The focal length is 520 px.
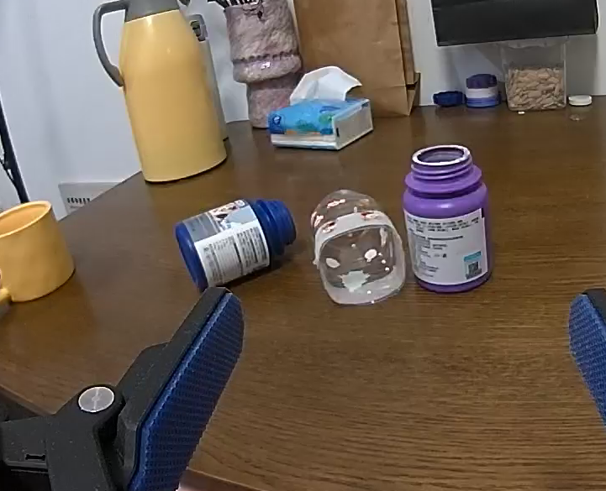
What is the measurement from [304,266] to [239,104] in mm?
691

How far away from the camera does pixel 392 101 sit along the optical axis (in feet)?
2.83

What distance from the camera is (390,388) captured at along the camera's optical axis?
0.991 ft

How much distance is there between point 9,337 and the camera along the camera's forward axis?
43.8 cm

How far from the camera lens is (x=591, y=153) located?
54.8cm

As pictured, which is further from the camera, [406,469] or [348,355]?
[348,355]

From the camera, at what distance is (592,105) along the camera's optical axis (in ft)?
2.33

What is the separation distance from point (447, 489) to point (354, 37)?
2.597 feet

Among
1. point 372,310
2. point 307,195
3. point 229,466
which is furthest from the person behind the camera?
point 307,195

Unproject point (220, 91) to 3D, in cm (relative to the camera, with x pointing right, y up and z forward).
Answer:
(-18.4, 32.4, 106.9)

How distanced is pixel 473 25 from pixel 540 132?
0.20 metres

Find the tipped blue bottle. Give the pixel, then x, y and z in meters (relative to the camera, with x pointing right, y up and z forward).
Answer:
(234, 241), at (-0.057, 0.003, 0.427)

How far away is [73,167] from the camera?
1468mm

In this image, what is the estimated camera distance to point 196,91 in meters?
0.74

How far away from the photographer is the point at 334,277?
379 mm

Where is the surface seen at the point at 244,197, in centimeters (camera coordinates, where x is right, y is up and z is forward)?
(-7.5, 5.9, 65.3)

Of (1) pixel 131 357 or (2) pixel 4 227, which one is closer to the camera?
(1) pixel 131 357

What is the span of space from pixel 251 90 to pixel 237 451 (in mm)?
784
